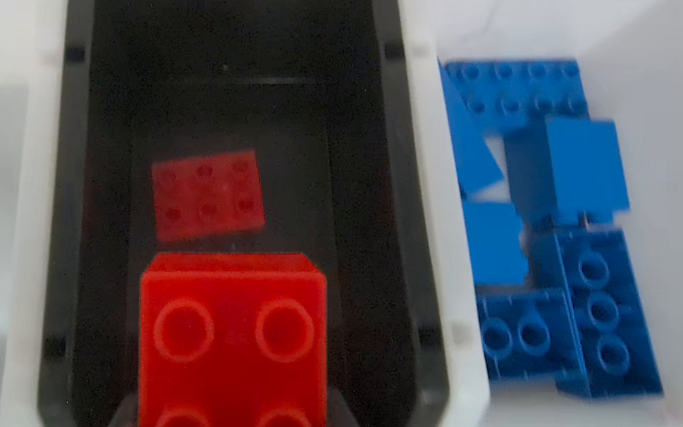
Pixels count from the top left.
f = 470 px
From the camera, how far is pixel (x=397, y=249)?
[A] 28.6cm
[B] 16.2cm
B
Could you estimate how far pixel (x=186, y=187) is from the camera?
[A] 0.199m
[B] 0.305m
A
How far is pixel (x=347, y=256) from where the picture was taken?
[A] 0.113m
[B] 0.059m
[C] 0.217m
C
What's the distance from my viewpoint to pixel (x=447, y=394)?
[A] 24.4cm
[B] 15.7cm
B
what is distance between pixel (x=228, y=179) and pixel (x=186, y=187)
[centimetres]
1.9cm
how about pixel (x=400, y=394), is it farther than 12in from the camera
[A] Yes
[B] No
B
